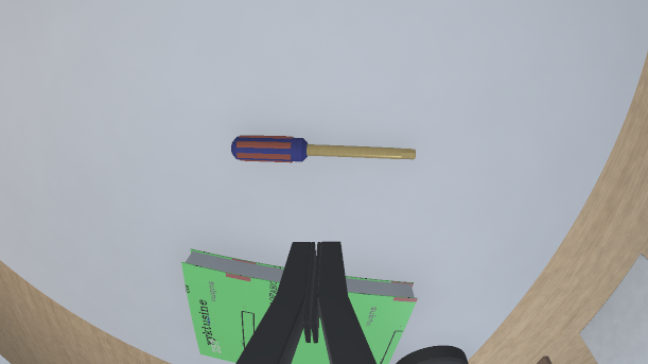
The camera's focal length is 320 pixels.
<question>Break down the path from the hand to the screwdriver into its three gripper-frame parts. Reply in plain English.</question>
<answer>0.6 inches to the left, 0.3 inches up and 3.7 inches forward to get there.</answer>
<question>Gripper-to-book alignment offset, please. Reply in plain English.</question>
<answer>2.5 inches to the left and 4.2 inches down in the tool frame.</answer>
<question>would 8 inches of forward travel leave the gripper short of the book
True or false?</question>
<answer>False.</answer>
